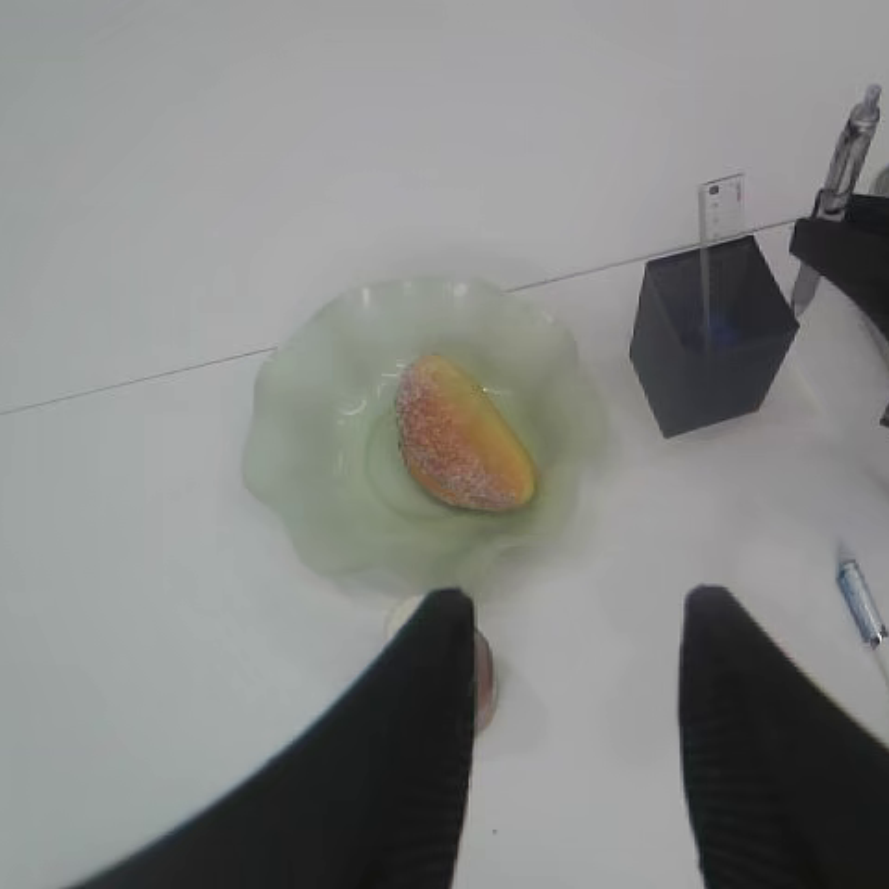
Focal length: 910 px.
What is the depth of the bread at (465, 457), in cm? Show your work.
Actual size ≈ 10.7 cm
Opposite edges: (404, 372), (503, 511)
Size in pixels = √((503 - 404)² + (511 - 372)²) = 171 px
Depth = focal length · actual size / size in pixels = 910 · 10.7 / 171 = 56.9 cm
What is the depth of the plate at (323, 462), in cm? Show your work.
Actual size ≈ 21.2 cm
Opposite edges: (254, 404), (592, 458)
Size in pixels = √((592 - 254)² + (458 - 404)²) = 342 px
Depth = focal length · actual size / size in pixels = 910 · 21.2 / 342 = 56.4 cm
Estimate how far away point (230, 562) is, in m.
0.575
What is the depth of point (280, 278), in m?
0.674
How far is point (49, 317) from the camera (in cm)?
65.4
